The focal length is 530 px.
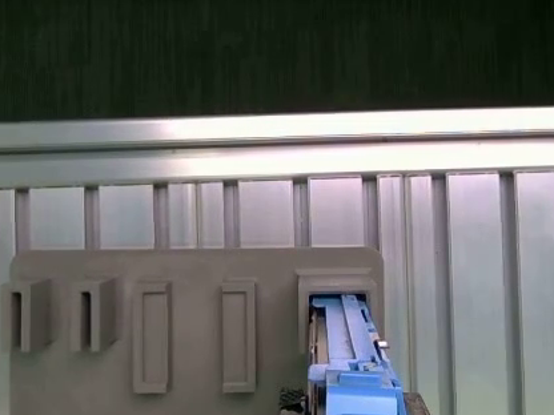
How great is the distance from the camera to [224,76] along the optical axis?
1.112 m

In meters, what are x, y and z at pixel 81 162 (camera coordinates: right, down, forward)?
(-0.111, -0.026, 0.308)

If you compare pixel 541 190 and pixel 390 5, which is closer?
pixel 541 190

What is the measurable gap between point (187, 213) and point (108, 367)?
0.311ft

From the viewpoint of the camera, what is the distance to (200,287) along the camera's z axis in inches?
11.63

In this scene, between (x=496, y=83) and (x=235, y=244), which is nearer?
(x=235, y=244)

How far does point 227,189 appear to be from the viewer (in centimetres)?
30.4

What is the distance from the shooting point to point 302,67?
110.5 cm

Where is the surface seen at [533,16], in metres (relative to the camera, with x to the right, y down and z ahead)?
(0.560, -0.418, 1.089)

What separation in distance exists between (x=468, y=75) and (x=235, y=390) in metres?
0.991

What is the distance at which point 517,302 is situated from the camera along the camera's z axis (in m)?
0.296

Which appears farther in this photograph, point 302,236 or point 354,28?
point 354,28

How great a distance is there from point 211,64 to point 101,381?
35.66 inches

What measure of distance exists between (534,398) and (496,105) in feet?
3.022

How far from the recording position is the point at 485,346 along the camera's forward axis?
0.975 feet

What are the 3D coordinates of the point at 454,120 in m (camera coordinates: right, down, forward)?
(0.103, -0.051, 0.296)

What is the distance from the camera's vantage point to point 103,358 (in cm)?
30.1

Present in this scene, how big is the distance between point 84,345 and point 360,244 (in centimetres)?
15.6

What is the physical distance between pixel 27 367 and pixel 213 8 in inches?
37.72

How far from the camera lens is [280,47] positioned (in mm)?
1108

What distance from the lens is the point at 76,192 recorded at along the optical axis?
308 millimetres
